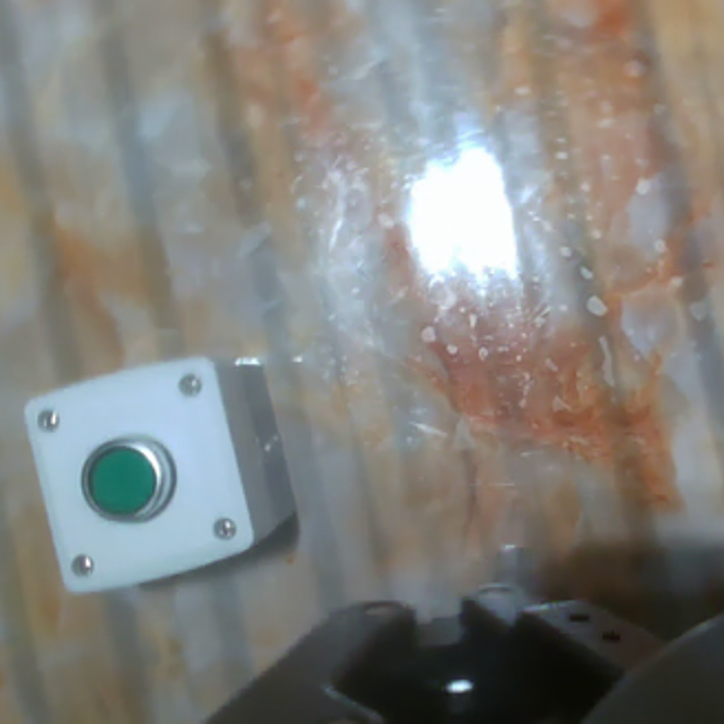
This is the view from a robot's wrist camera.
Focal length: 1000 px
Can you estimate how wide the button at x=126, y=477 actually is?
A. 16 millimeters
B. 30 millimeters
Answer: B.
